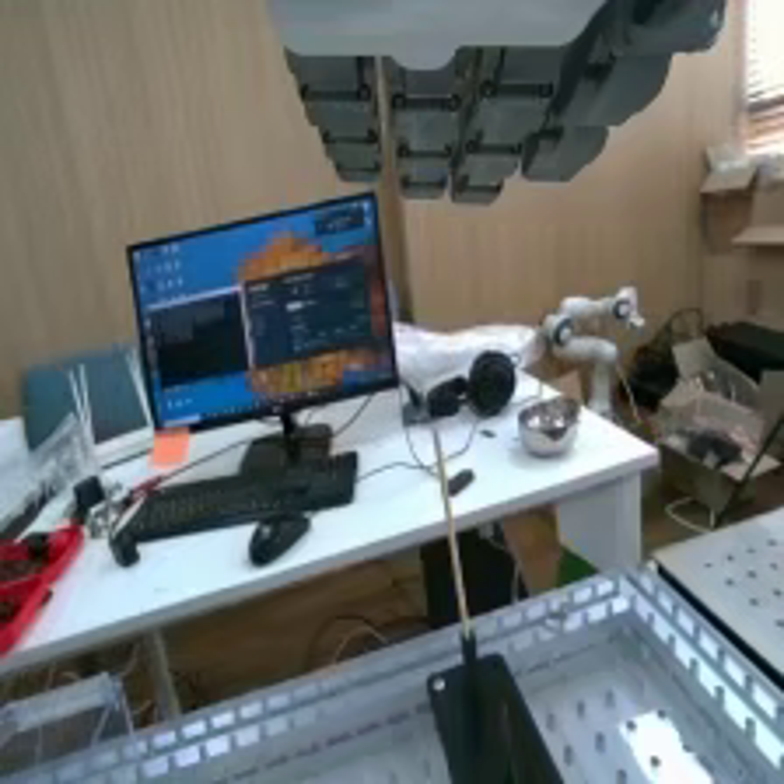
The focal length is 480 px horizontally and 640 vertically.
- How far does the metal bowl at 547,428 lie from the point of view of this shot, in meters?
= 0.86
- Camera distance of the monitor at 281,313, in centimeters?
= 105
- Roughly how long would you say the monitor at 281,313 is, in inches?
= 22
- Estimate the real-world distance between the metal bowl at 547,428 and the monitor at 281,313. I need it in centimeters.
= 59
